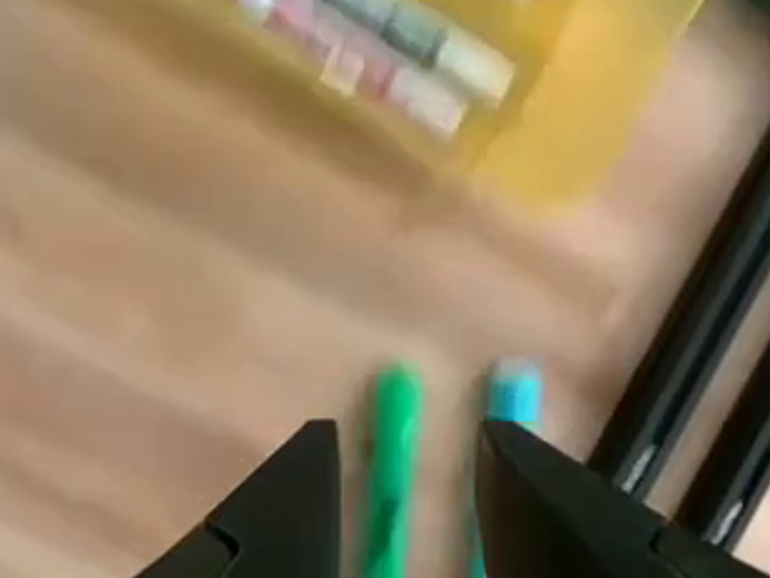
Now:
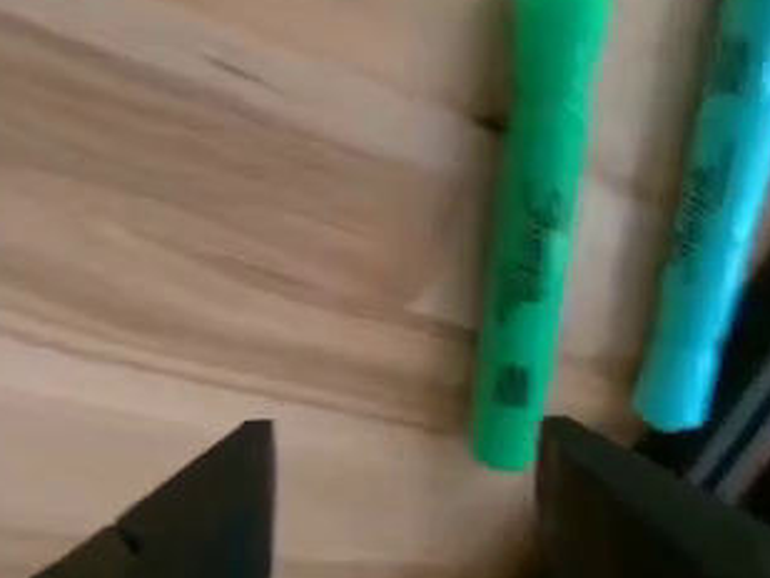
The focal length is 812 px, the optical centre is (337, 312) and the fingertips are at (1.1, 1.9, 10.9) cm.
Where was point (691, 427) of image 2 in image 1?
out of view
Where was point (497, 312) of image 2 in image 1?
[363, 567]
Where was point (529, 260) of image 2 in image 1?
[381, 529]
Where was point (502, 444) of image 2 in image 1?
out of view
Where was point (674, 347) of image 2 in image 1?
out of view
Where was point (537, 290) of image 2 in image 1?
[388, 549]
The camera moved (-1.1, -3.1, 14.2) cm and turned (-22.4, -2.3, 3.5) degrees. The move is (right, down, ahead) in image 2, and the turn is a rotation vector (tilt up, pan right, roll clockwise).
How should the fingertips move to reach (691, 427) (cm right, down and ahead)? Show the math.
In image 1: out of view, so can't triangulate
Estimated depth ≈ 22.6 cm
Right of the camera = (x − centre x) × depth ÷ focal length = (691 − 337) × 22.6 ÷ 812 = 9.9 cm
Down from the camera = (y − centre y) × depth ÷ focal length = (427 − 312) × 22.6 ÷ 812 = 3.2 cm
Offset = (right, down, depth) − fingertips = (9.9, 3.2, 22.6) − (1.1, 1.9, 10.9) = (8.8, 1.3, 11.7) cm
Between the fingers? no
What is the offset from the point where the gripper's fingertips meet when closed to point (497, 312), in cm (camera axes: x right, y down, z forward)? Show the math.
In image 1: (363, 567)
Lens distortion: small
Corrected for the turn = (363, 567) rotated by (22.4, 2.3, -3.5) degrees = (400, 239)
Parallax in x = 400 − 497 = -97 px
Pixels from centre = 400 − 337 = 63 px
Depth = (focal length × move right − pixels from centre × move ahead) ÷ parallax = (812 × (-1.1) − 63 × 14.2) ÷ (-97) = (-893.2 − 894.6) ÷ (-97) = -1787.8 ÷ (-97) = 18.4 cm
Right of the camera = (x − centre x) × depth ÷ focal length = (497 − 337) × 18.4 ÷ 812 = 3.6 cm
Down from the camera = (y − centre y) × depth ÷ focal length = (312 − 312) × 18.4 ÷ 812 = 0.0 cm
Offset = (right, down, depth) − fingertips = (3.6, 0.0, 18.4) − (1.1, 1.9, 10.9) = (2.5, -1.9, 7.5) cm
Between the fingers? no
